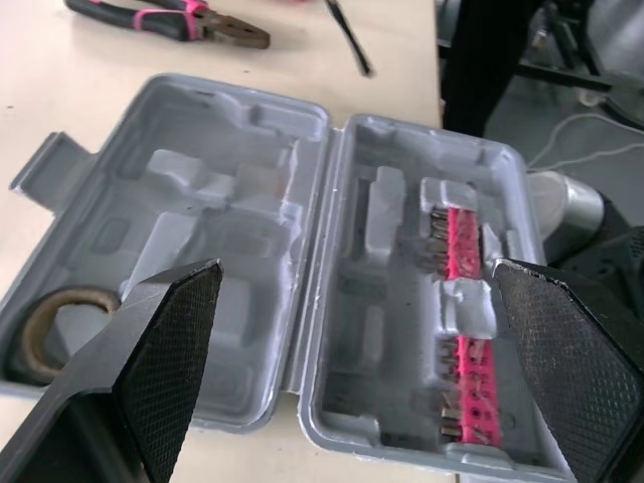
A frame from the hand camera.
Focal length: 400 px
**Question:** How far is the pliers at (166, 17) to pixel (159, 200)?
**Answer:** 0.168 metres

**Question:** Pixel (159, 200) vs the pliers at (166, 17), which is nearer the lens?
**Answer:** pixel (159, 200)

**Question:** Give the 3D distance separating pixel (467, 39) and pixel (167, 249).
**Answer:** 0.907 metres

